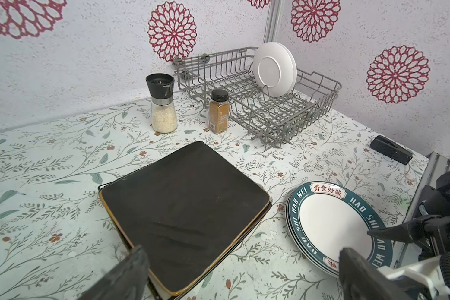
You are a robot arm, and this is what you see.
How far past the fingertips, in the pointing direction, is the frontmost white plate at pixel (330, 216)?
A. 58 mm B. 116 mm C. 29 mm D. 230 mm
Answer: D
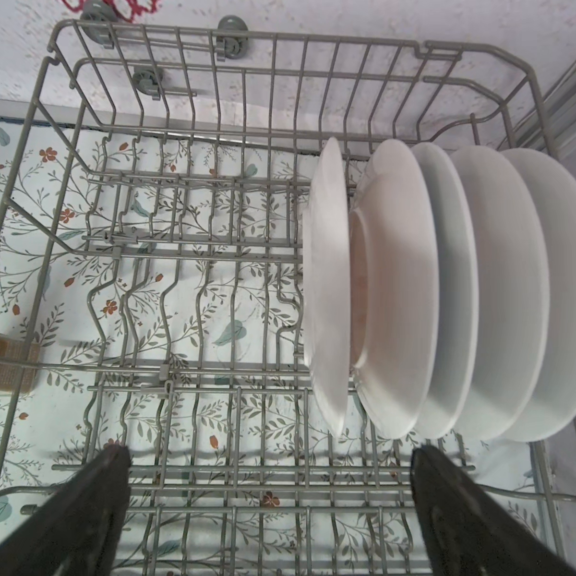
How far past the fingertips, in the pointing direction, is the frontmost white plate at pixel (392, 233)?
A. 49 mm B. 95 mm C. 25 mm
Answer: B
